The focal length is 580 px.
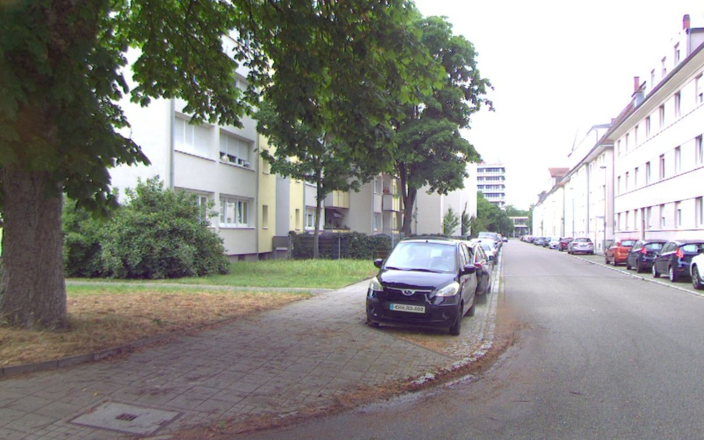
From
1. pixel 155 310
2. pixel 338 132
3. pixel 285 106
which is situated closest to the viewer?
pixel 285 106

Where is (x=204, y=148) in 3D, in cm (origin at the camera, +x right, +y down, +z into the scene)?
(-632, -294, 2494)

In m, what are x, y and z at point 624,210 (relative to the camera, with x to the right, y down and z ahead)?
(21.53, -0.73, 45.94)

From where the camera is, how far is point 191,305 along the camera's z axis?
1007cm

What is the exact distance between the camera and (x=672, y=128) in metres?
33.4

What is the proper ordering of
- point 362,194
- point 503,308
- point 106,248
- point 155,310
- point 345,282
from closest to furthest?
point 155,310
point 503,308
point 345,282
point 106,248
point 362,194

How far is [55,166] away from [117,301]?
4.73 metres

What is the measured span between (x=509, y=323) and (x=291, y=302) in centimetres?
423

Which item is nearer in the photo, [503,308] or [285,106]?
[285,106]

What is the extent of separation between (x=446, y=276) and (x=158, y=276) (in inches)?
417

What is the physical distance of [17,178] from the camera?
23.0ft

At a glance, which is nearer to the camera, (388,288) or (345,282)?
(388,288)

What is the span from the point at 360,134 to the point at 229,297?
192 inches

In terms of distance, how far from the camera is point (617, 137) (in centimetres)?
4874

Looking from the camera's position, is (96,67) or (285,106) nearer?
(96,67)

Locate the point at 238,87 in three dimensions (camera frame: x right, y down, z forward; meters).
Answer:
(-2.20, -2.47, 11.30)

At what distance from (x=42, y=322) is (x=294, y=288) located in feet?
22.5

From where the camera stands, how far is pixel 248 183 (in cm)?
2853

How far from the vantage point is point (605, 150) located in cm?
5795

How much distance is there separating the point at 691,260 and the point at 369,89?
552 inches

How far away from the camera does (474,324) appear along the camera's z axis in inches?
401

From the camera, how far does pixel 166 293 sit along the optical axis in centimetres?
1178

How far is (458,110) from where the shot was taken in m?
37.5
